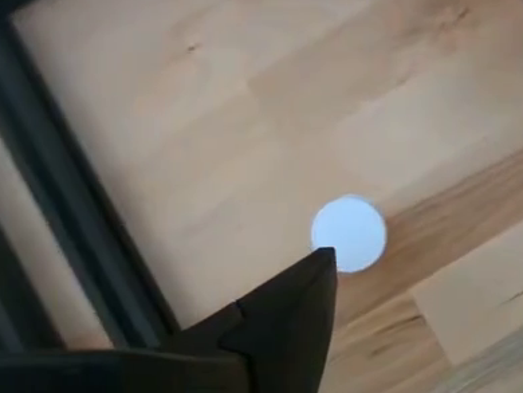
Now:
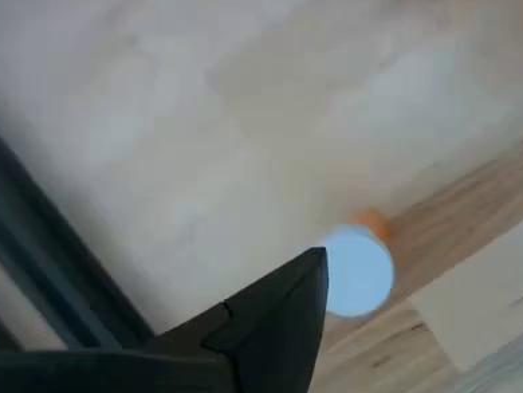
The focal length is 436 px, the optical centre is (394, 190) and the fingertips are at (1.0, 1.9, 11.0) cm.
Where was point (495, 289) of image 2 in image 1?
[489, 285]
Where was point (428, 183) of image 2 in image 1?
[431, 183]
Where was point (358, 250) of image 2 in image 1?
[355, 214]
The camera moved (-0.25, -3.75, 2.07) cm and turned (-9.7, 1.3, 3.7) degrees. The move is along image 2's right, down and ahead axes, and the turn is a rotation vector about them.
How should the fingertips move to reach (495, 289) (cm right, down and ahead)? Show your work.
Same point in image 1: (489, 285)
Lens distortion: small
With the camera's turn undone = (489, 285) rotated by (9.7, -1.3, -3.7) degrees = (480, 204)
Parallax in y = 204 - 289 = -85 px
Pixels from centre = 204 - 190 = 14 px
Depth = (focal length * move down - pixels from centre * move ahead) / parallax = (436 * (-3.75) - 14 * 2.07) / (-85) = (-1635 - 28.98) / (-85) = -1663.98 / (-85) = 19.6 cm
Right of the camera = (x - centre x) * depth / focal length = (495 - 394) * 19.6 / 436 = 4.5 cm
Down from the camera = (y - centre y) * depth / focal length = (289 - 190) * 19.6 / 436 = 4.5 cm
From the fingertips = (right, down, depth) - fingertips = (4.5, 4.5, 19.6) - (1.0, 1.9, 11.0) = (3.5, 2.6, 8.6) cm
If I closed now, would that point be between the fingertips? no
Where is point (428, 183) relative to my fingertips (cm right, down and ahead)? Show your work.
Same point in image 1: (431, 183)
Lens distortion: small
With the camera's turn undone = (431, 183) rotated by (9.7, -1.3, -3.7) degrees = (419, 106)
Parallax in y = 106 - 183 = -77 px
Pixels from centre = 106 - 190 = -84 px
Depth = (focal length * move down - pixels from centre * move ahead) / parallax = (436 * (-3.75) - (-84) * 2.07) / (-77) = (-1635 - (-173.88)) / (-77) = -1461.12 / (-77) = 19.0 cm
Right of the camera = (x - centre x) * depth / focal length = (428 - 394) * 19.0 / 436 = 1.5 cm
Down from the camera = (y - centre y) * depth / focal length = (183 - 190) * 19.0 / 436 = -0.3 cm
From the fingertips = (right, down, depth) - fingertips = (1.5, -0.3, 19.0) - (1.0, 1.9, 11.0) = (0.5, -2.2, 8.0) cm
If I closed now, would that point be between the fingertips? no
